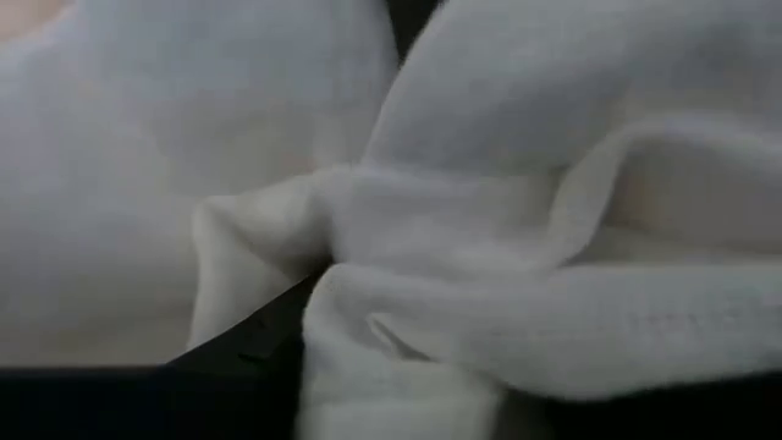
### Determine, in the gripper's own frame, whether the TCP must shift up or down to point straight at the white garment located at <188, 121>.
up

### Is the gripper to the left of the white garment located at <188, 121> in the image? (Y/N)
N.

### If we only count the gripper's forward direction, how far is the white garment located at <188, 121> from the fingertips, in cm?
4.8

